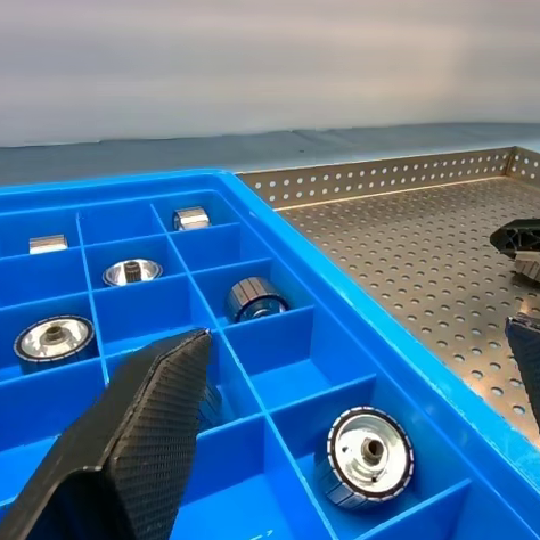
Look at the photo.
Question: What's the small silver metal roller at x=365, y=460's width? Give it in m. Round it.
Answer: 0.03 m

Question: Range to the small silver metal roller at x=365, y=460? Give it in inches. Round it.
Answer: 7 in

